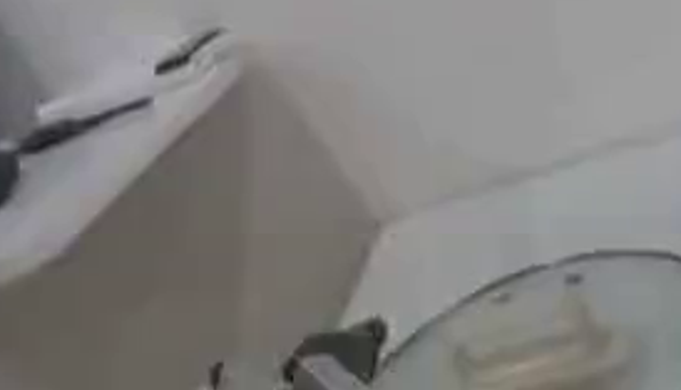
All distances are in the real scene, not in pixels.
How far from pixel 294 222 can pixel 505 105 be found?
0.261 meters

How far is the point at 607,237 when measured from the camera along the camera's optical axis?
618 millimetres

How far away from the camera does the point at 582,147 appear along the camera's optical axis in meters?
0.745

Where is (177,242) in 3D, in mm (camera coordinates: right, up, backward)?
(-166, -48, -931)

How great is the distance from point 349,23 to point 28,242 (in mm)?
356

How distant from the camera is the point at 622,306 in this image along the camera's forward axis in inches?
21.04

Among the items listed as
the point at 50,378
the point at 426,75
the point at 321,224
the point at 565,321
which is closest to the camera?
the point at 565,321

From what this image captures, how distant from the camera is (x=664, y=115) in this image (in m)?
0.706

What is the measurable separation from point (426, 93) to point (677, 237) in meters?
0.287

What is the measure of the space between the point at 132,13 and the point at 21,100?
163mm

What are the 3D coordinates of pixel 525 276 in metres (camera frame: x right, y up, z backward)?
(0.142, -0.063, -0.618)

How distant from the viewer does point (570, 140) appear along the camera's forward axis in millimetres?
746

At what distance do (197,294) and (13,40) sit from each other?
319 millimetres

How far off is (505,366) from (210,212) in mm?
469

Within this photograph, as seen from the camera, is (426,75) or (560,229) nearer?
(560,229)

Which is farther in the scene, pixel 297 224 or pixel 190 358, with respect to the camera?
pixel 190 358

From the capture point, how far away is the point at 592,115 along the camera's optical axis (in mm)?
730

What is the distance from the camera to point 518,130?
2.492 ft

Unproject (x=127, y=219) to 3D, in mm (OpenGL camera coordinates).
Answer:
(-216, -24, -931)

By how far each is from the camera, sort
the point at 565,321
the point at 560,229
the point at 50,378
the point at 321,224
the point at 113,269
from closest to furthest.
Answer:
the point at 565,321 → the point at 560,229 → the point at 321,224 → the point at 113,269 → the point at 50,378

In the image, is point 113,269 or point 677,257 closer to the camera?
point 677,257

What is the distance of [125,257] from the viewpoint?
37.71 inches

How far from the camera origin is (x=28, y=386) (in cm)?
108.2
